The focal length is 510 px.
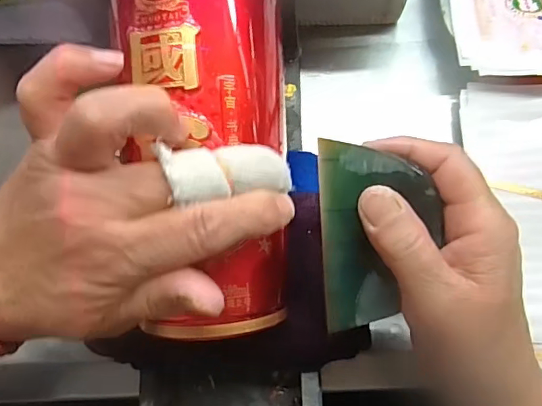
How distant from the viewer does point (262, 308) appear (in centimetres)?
25.1

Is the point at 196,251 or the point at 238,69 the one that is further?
the point at 238,69

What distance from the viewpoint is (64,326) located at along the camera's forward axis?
0.654 feet

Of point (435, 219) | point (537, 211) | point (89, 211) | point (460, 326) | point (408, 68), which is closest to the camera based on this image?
point (89, 211)

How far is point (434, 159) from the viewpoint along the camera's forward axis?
0.229 m

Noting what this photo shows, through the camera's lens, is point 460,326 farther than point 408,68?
No

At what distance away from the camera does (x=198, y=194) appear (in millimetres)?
191

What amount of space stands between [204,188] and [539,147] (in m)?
0.250

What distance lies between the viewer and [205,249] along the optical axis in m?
0.189

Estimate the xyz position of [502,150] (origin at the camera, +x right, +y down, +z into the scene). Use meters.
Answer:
(0.156, -0.035, 0.338)

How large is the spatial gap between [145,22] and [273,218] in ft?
0.339

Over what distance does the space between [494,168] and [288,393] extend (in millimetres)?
200

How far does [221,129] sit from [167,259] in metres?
0.064

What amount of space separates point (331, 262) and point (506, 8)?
23.6cm

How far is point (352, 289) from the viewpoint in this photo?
0.784 feet

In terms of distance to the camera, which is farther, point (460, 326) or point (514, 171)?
point (514, 171)

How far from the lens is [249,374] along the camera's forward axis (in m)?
0.305

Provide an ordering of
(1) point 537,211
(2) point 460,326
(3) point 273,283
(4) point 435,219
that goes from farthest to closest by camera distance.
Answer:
1. (1) point 537,211
2. (3) point 273,283
3. (4) point 435,219
4. (2) point 460,326

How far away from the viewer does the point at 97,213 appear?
0.186 meters

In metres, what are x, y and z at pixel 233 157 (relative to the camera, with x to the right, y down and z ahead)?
(-0.015, -0.019, 0.206)

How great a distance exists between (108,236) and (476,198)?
0.510 ft

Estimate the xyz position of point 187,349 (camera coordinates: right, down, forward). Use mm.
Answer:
(-51, 90, 310)

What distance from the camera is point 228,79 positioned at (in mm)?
222
